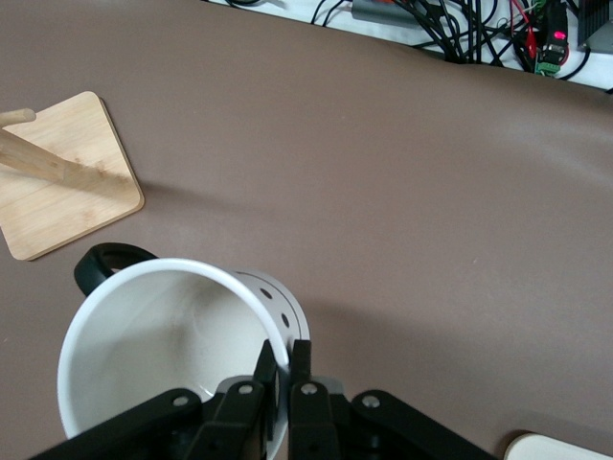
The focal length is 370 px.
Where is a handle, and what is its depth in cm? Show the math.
Position in the image: (108, 264)
Opposite edges: (75, 279), (135, 246)
Apparent size = sqrt((135 - 75)**2 + (279 - 246)**2) = 68 px
Physical size ~ 3.4 cm
Distance from the camera = focal length * physical size / apparent size = 370 * 3.4 / 68 = 18.5 cm
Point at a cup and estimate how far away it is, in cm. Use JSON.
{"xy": [177, 355], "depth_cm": 20.1}
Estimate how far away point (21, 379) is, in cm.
41.4
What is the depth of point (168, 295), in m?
0.19
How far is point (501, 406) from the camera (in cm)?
40.9
